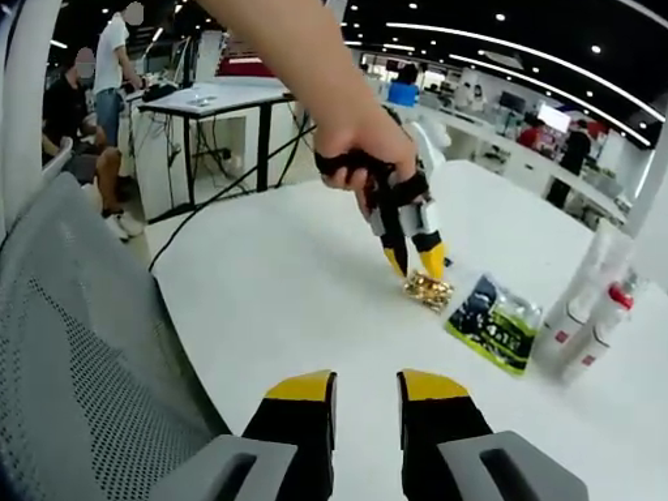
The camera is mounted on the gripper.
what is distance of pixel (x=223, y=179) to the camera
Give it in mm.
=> 2139 mm
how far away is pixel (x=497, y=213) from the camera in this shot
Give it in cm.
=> 63.2 cm
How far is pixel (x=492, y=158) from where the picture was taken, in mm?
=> 4412 mm
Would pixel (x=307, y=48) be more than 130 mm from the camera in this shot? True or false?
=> true
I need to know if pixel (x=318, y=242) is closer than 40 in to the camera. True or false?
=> true
